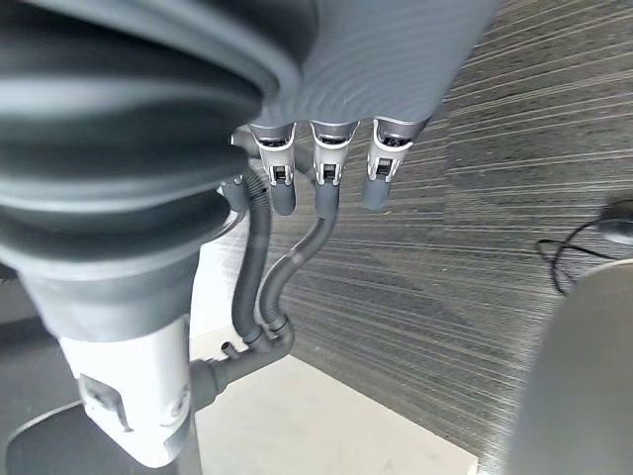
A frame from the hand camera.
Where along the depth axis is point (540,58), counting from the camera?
48.2 centimeters.
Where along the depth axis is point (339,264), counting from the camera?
87.1 centimeters.
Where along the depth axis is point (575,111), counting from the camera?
46.5 centimeters.
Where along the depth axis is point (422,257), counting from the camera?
69.1 centimeters.
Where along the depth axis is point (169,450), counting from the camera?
8.1 centimeters.
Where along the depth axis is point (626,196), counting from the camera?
44.1 centimeters.
